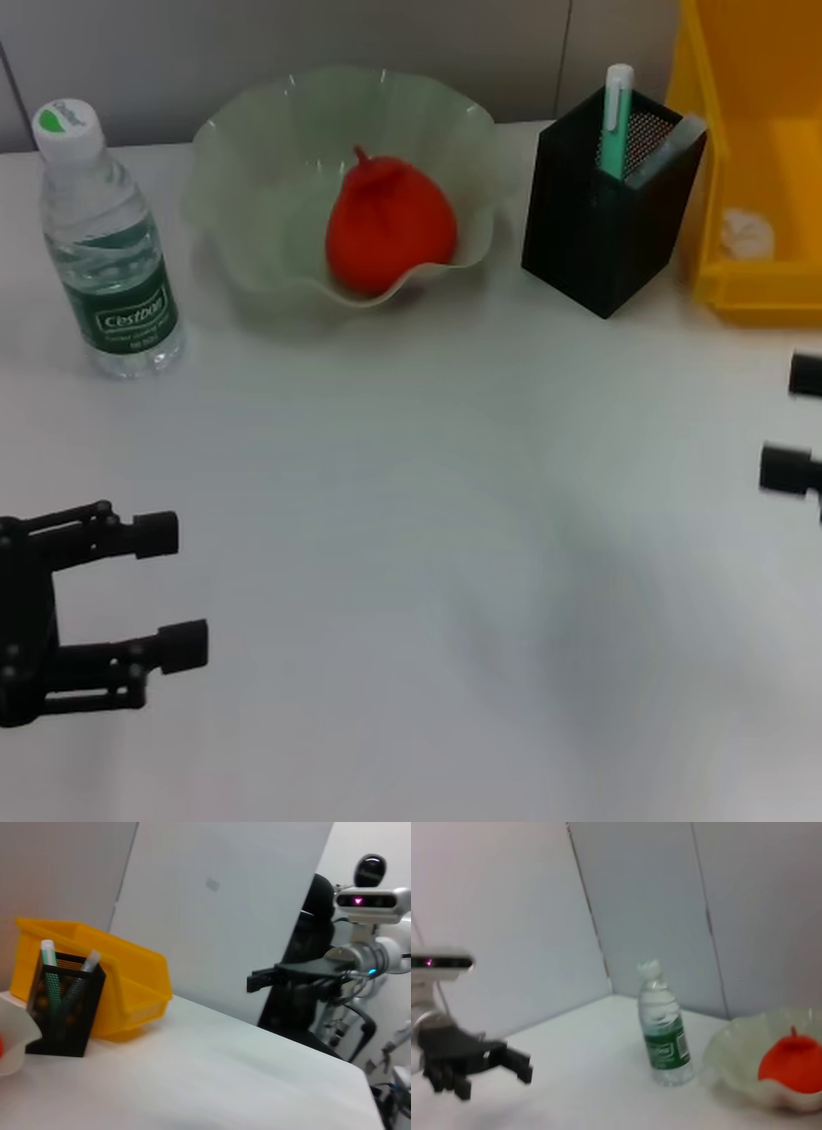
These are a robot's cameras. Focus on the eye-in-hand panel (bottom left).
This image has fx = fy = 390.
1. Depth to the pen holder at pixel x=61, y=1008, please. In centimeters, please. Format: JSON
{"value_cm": 45}
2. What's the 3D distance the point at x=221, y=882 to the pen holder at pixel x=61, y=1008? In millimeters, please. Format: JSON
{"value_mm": 517}
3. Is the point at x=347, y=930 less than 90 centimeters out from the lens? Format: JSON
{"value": false}
